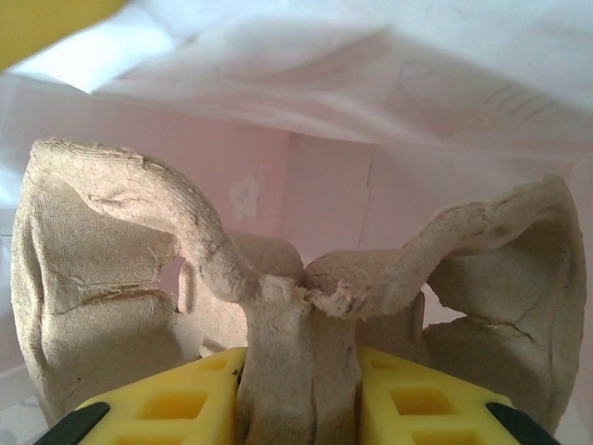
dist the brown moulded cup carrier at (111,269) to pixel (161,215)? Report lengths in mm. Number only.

50

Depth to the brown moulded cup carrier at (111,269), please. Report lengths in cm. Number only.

11.2

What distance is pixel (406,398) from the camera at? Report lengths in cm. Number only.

7.0

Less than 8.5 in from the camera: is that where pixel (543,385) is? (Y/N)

Y

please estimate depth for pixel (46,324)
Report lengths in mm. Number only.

104

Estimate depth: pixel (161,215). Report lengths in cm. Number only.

7.4

